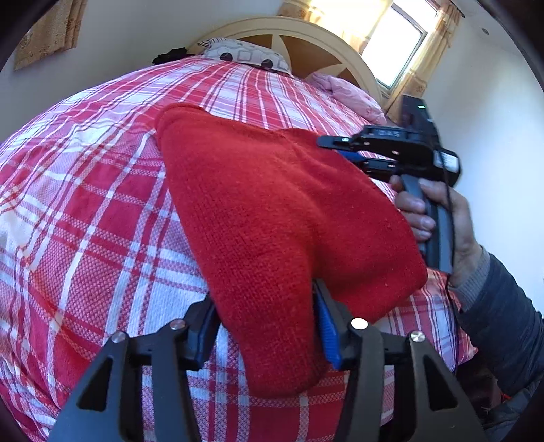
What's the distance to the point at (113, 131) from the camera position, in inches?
7.0in
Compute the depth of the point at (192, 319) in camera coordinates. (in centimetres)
8.0cm
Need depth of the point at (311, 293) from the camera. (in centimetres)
9.7cm
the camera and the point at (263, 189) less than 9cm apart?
no
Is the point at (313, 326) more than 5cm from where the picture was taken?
yes
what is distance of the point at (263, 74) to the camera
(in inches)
33.6in
